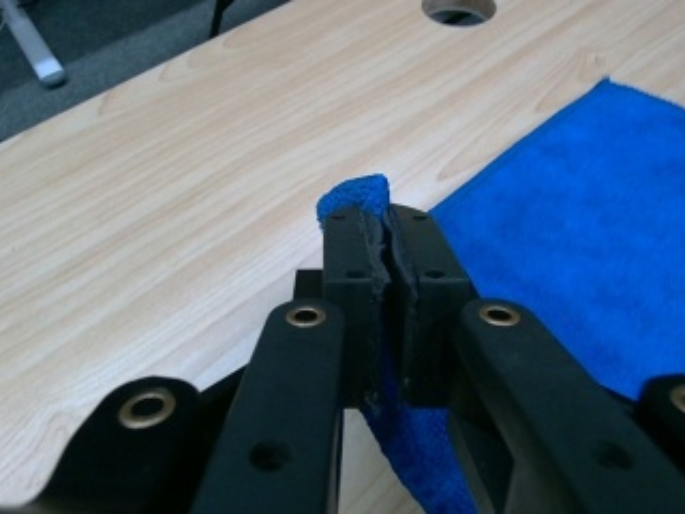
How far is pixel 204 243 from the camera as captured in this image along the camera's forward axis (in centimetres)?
21.7

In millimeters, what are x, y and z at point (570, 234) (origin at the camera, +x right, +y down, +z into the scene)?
(103, -10, 210)

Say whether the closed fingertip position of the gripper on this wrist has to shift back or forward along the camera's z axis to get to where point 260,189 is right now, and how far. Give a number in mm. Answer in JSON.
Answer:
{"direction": "forward", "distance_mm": 125}

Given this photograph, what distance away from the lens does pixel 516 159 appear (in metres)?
0.236

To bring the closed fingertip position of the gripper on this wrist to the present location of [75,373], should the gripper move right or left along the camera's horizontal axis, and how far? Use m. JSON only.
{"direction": "left", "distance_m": 0.112}

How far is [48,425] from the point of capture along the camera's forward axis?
17.4 centimetres

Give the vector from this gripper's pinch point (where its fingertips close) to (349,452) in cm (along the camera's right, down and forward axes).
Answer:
(-0.3, 7.4, 5.7)

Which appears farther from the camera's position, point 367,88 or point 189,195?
point 367,88

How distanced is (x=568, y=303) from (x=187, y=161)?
7.72 inches

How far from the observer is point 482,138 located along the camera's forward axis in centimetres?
24.6

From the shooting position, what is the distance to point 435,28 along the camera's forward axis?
0.302 metres

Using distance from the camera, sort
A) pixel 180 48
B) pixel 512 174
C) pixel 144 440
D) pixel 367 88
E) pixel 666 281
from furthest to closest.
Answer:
pixel 180 48 > pixel 367 88 > pixel 512 174 > pixel 666 281 > pixel 144 440

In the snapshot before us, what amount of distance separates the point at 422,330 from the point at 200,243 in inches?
6.18

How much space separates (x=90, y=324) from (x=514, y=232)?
0.190m

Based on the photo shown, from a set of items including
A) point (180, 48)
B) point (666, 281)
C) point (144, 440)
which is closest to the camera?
point (144, 440)

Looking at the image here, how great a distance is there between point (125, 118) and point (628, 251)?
26.9cm

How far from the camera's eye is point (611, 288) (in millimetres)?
194

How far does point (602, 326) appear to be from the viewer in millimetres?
185

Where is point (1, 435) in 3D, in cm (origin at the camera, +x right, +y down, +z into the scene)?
(-12.8, 6.7, 17.3)

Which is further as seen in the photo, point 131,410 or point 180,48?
point 180,48

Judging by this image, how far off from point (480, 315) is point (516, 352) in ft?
0.036

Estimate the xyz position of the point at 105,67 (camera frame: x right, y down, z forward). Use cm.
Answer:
(-70.3, -56.3, 137.6)

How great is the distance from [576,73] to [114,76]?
1413 mm

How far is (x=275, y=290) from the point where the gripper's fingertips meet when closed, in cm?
10.2

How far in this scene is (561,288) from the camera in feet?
0.642

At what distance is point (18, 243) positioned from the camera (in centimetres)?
22.1
